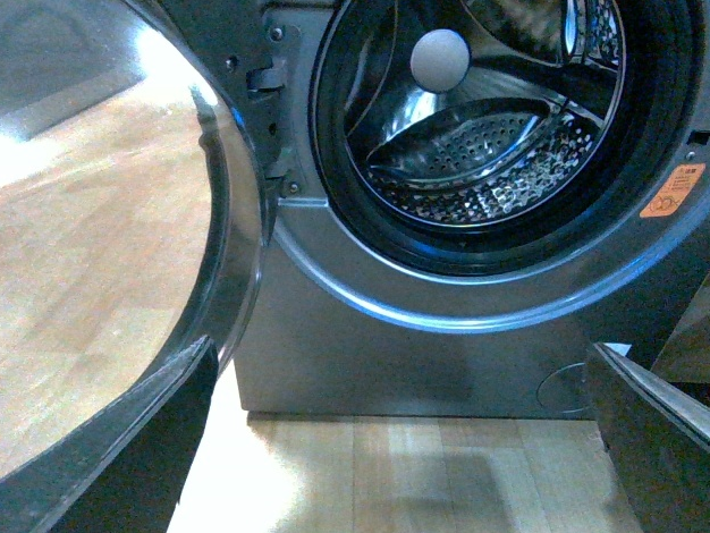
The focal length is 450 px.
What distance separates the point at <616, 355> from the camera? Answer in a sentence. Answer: The point at <616, 355> has a depth from the camera of 9.1 centimeters.
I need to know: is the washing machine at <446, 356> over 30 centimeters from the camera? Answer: yes
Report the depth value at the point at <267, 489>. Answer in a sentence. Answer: From the look of it, the point at <267, 489> is 60.8 centimeters from the camera.
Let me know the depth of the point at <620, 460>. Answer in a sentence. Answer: In this image, the depth of the point at <620, 460> is roughly 8.7 centimeters.
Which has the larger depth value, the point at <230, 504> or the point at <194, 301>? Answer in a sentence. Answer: For the point at <230, 504> versus the point at <194, 301>, the deeper object is the point at <230, 504>.
